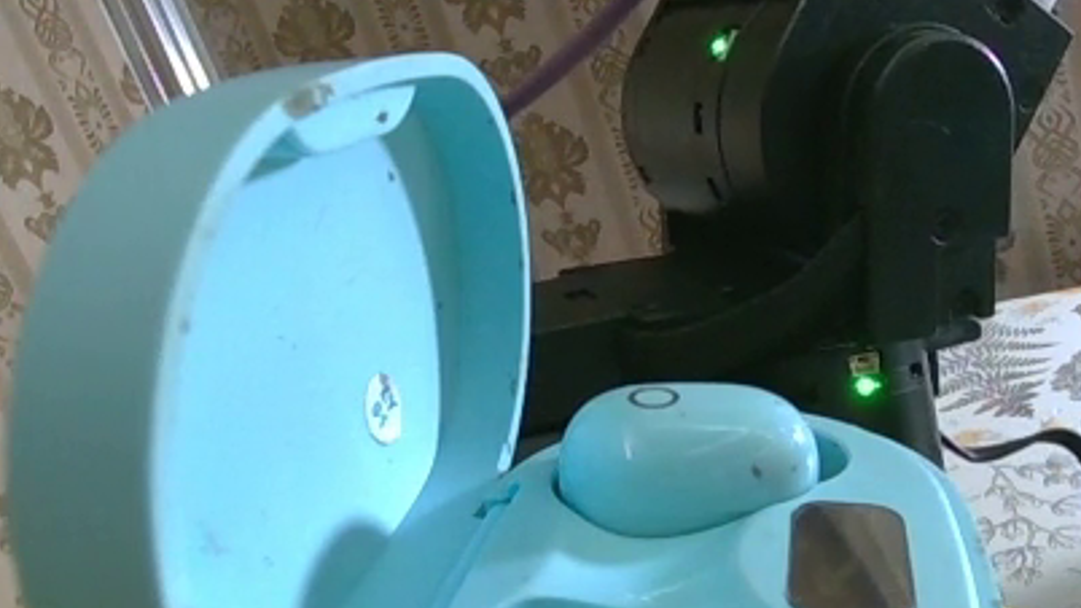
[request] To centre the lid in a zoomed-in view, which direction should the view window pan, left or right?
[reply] left
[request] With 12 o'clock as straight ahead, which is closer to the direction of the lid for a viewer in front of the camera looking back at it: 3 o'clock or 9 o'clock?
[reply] 3 o'clock
